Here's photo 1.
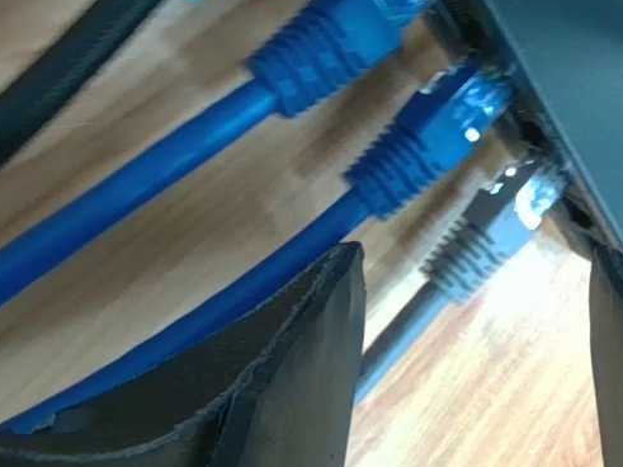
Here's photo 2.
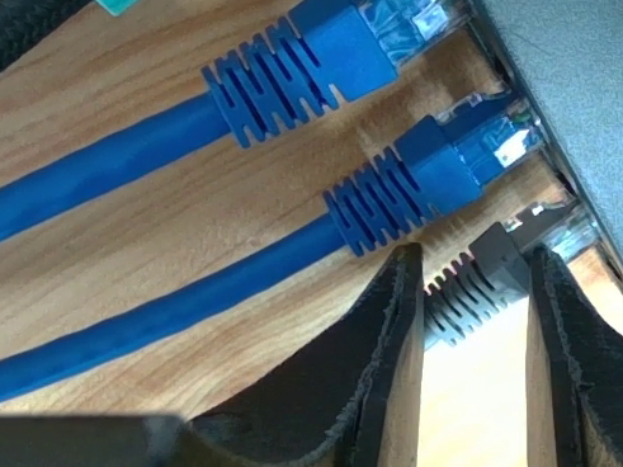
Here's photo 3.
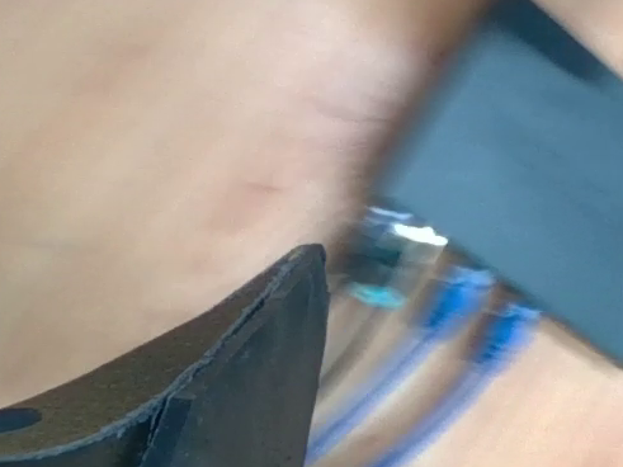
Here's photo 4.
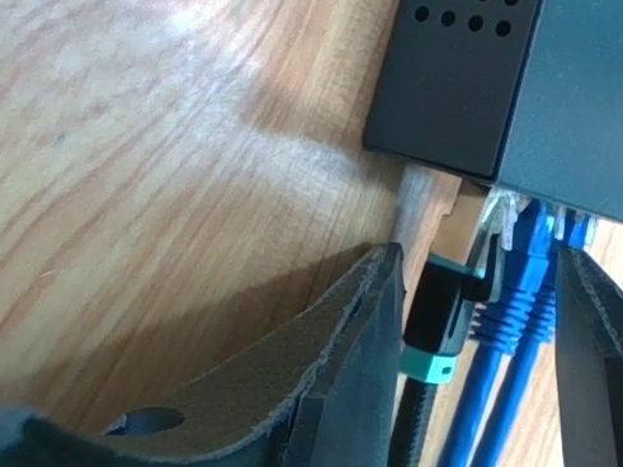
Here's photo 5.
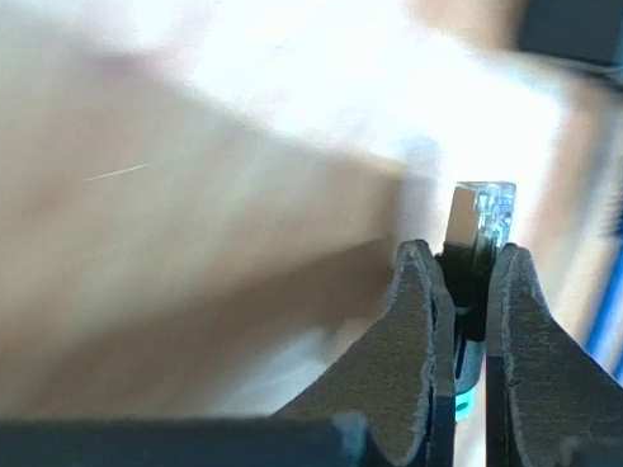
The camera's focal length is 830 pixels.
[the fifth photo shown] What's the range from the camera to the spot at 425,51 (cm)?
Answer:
14.3
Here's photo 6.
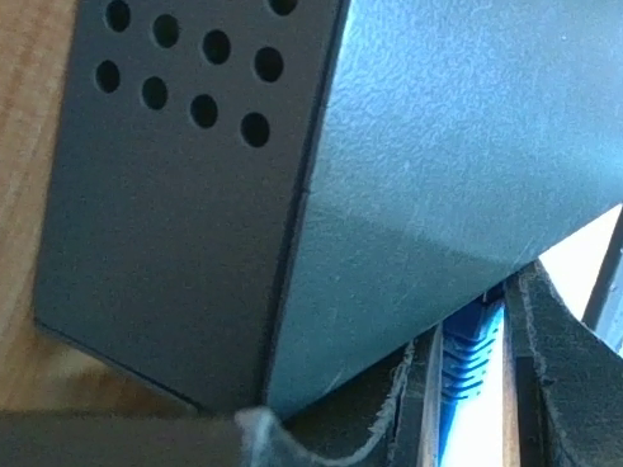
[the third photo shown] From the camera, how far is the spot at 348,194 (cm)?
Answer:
32.8
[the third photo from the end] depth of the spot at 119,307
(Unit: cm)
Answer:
10.6
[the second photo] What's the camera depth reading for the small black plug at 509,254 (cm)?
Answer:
13.5
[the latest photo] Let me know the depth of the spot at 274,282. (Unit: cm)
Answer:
6.6
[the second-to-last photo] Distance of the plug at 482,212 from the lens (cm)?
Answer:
13.8
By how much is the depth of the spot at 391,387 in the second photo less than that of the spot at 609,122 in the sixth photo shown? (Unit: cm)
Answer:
4.2
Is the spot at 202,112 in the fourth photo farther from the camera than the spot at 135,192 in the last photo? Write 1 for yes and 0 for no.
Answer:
1
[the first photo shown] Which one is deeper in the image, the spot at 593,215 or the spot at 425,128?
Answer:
spot at 593,215
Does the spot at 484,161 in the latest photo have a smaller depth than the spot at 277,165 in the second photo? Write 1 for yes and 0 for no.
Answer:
1
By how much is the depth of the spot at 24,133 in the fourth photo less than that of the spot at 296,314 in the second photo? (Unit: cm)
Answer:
6.7
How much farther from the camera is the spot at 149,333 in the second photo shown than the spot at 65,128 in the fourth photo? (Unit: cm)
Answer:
4.4
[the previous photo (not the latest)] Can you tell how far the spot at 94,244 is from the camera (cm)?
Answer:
11.3
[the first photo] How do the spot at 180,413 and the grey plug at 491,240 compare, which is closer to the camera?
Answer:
spot at 180,413
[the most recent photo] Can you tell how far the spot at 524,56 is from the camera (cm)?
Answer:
9.4
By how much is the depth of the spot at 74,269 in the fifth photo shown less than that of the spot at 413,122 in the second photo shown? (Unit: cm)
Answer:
2.2
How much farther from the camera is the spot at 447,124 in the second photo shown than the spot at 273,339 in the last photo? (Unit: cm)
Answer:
5.2
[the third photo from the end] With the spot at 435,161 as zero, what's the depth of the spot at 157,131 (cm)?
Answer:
-2.6
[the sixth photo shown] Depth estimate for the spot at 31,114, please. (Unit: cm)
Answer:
7.2
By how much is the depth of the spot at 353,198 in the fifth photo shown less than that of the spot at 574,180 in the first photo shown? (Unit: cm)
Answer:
2.2
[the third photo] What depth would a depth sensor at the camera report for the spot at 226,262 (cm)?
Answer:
32.0
